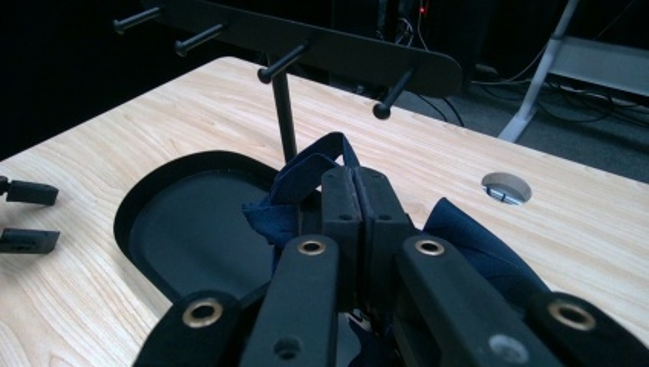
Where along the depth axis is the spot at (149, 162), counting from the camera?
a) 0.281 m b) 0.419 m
b) 0.419 m
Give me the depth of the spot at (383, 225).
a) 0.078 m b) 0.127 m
a) 0.078 m
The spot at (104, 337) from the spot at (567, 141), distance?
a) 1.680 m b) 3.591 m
a) 1.680 m
